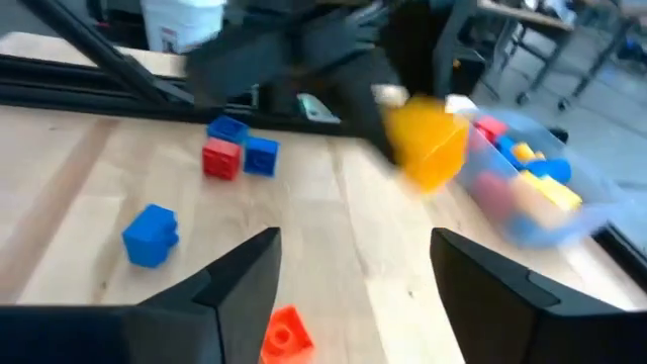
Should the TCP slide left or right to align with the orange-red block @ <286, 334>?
left
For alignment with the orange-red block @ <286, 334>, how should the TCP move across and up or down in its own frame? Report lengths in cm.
left: 3.5 centimeters, down: 10.4 centimeters
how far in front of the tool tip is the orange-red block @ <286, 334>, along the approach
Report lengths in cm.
6.2 centimeters
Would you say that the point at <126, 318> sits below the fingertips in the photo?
yes
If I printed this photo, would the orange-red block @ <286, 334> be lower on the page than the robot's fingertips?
yes
